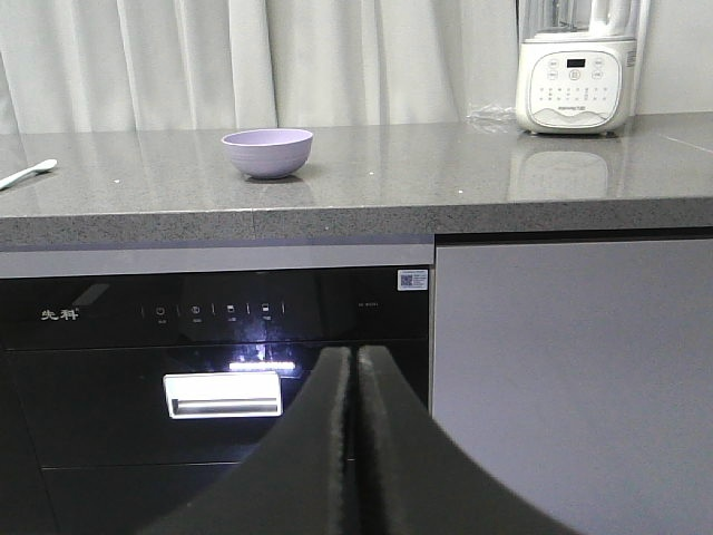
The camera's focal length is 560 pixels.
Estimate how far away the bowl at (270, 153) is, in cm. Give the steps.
True size ≈ 11.6 cm
Edge pixels: (226, 153), (309, 153)
Apparent size = 309 − 226 = 83 px
Distance = focal length × true size ÷ apparent size = 560 × 11.6 ÷ 83 = 78.3 cm
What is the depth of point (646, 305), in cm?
73.2
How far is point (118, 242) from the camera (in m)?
0.700
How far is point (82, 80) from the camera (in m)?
1.252
